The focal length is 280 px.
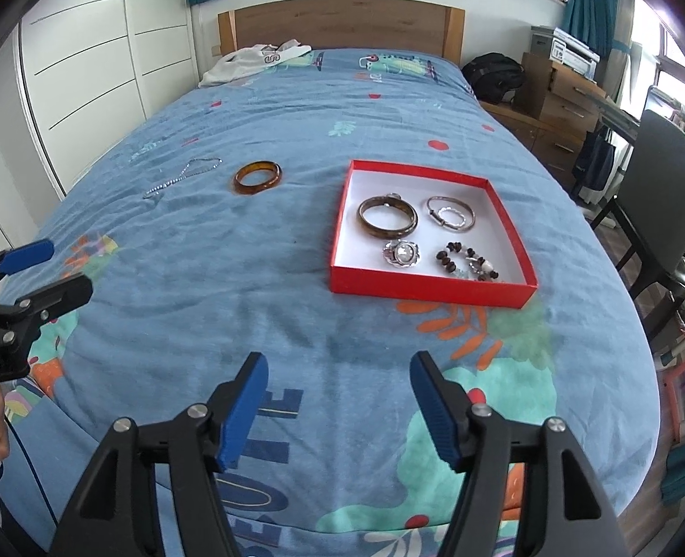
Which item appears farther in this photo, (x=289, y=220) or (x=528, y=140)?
(x=528, y=140)

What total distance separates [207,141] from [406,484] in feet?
2.217

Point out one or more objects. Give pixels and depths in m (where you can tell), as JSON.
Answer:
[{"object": "headboard", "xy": [338, 20]}, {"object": "amber bangle", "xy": [257, 177]}, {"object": "red box", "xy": [426, 289], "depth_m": 0.240}]

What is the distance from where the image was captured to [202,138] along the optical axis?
0.526m

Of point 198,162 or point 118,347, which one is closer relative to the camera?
point 118,347

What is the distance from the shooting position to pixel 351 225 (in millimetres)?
322

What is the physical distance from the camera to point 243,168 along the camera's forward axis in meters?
0.396

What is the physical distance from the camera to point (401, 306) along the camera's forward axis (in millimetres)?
251

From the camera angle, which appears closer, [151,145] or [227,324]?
[227,324]

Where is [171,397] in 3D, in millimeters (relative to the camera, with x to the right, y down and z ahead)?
(-152, 105, 195)

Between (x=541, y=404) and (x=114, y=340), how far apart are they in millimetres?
440

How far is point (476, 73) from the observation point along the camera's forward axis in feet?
3.716

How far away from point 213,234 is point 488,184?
0.382 metres

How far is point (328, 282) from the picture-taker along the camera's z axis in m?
0.264

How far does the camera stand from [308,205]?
0.337 m

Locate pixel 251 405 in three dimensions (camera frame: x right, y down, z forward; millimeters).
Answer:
(-34, 47, 91)

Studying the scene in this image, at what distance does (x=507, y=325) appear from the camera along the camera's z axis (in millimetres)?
234

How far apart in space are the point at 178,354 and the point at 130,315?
0.325 ft
